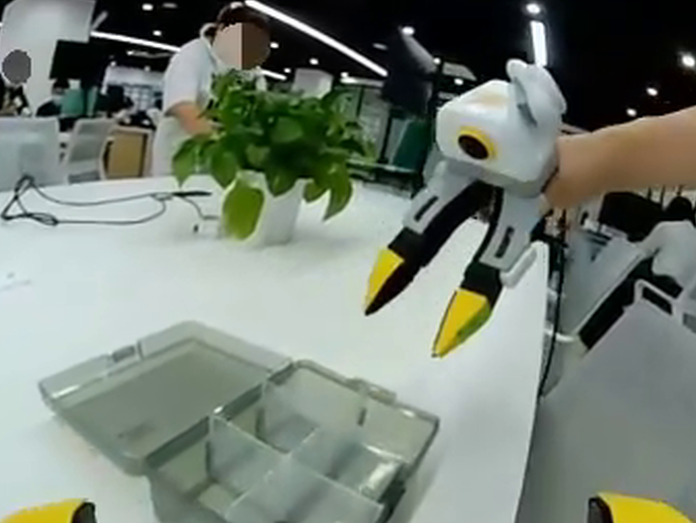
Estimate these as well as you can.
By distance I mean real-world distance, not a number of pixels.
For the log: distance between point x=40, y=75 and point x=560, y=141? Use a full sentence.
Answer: The distance from point x=40, y=75 to point x=560, y=141 is 5765 mm.
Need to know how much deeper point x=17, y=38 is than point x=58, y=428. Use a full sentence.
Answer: Seen from the camera, point x=17, y=38 lies further off than point x=58, y=428 by about 3377 mm.
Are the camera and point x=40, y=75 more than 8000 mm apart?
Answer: No
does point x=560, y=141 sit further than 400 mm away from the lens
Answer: No
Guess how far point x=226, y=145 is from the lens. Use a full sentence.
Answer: Point x=226, y=145 is at a depth of 689 mm.
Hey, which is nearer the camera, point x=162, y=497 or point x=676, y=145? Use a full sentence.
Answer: From the camera's viewpoint, the closer of point x=162, y=497 and point x=676, y=145 is point x=162, y=497.
